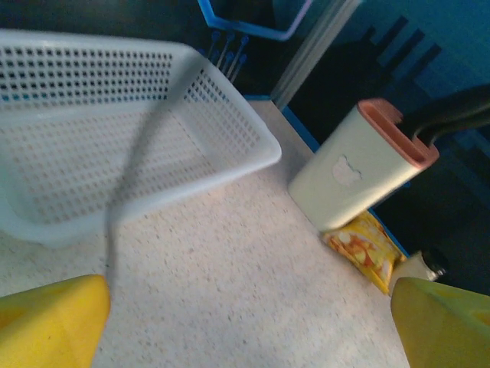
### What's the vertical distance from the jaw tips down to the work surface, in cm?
26.3

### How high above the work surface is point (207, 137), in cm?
2.9

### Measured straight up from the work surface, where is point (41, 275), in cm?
0.0

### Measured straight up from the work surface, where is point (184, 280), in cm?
0.0

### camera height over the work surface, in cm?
34.4

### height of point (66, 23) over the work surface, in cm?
10.5

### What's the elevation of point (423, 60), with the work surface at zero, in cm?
26.9

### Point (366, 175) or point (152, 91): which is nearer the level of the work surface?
point (152, 91)

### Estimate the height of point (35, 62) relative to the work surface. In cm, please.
7.8

